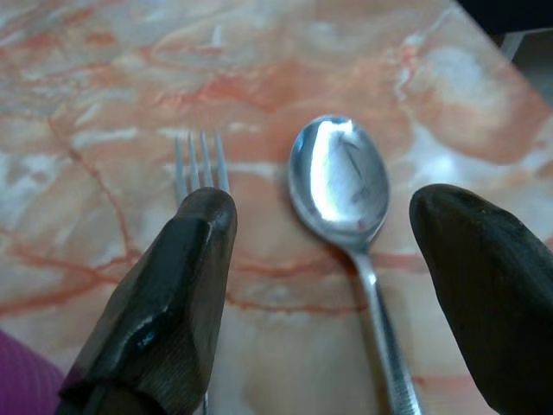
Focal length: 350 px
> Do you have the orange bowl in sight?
no
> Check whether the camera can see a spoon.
yes
